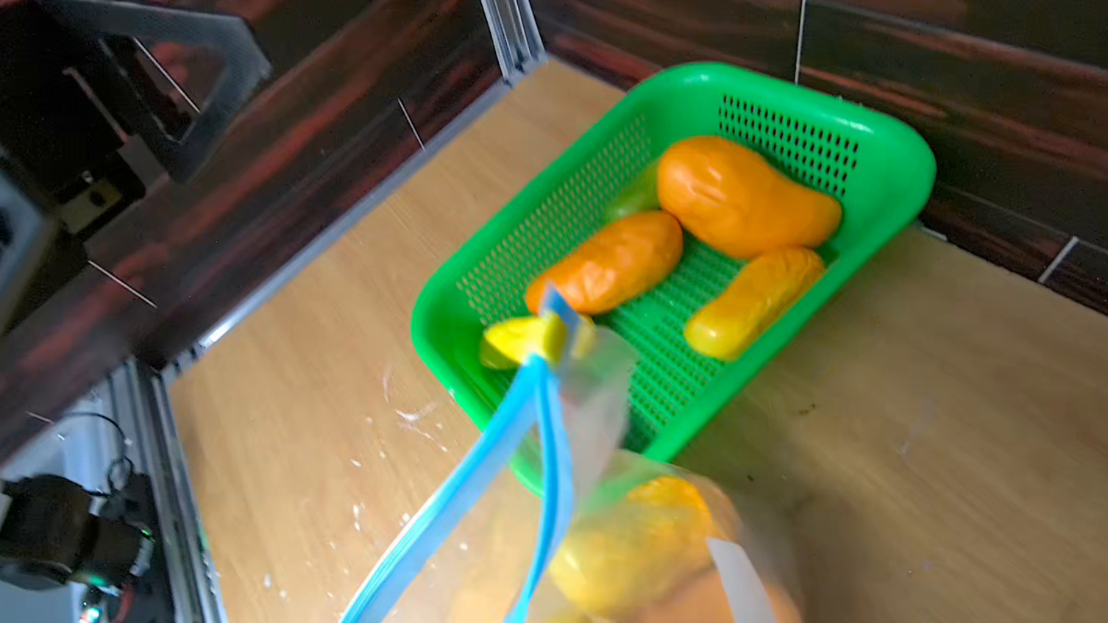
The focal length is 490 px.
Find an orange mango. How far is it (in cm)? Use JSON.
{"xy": [743, 196], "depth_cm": 40.9}
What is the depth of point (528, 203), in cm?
46.9
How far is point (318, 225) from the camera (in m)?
0.78
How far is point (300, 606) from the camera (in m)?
0.47
